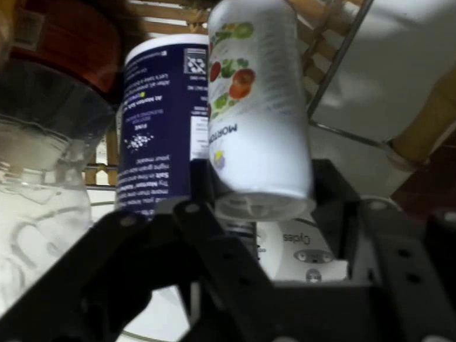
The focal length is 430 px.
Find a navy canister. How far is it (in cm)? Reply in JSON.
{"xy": [161, 119], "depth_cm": 23.5}
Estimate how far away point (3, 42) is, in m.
0.170
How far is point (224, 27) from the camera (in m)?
0.180
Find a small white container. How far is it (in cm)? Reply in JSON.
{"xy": [258, 107], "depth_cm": 15.9}
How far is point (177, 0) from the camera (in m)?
0.302
